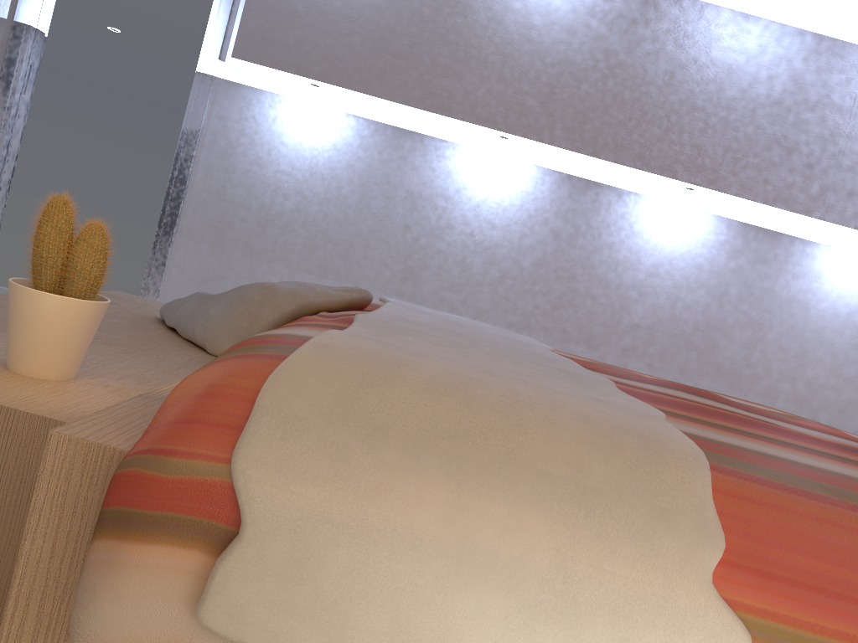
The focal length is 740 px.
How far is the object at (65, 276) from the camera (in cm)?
114.3
